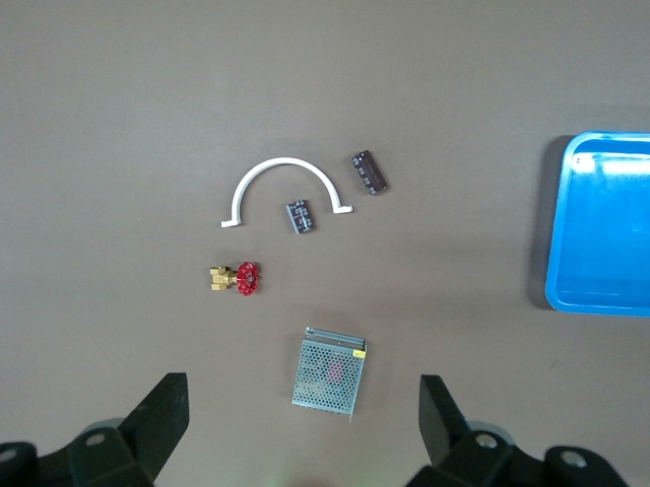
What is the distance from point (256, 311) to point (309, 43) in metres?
0.420

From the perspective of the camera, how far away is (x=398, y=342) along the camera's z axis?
635mm

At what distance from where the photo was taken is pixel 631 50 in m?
0.553

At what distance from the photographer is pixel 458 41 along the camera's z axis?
0.563 meters

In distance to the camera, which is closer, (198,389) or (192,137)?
(192,137)

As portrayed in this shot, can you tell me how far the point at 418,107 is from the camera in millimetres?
579

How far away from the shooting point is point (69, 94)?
1.980ft

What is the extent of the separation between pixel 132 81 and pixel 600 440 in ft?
3.086

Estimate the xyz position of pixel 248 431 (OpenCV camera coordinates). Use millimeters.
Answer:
(-138, 317, 674)

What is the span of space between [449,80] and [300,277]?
1.216 ft

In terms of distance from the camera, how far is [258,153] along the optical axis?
602 millimetres

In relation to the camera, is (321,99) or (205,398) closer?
(321,99)

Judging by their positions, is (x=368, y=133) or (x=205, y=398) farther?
(x=205, y=398)

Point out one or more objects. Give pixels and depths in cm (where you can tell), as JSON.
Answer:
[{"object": "blue tray", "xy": [558, 233], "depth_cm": 56.5}, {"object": "mesh box", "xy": [330, 370]}]

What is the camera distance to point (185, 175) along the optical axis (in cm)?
61.3

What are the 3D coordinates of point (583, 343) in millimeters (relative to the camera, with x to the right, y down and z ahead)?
(405, 152, 619)

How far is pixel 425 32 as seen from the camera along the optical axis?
56.3 centimetres

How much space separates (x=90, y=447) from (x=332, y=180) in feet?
1.736
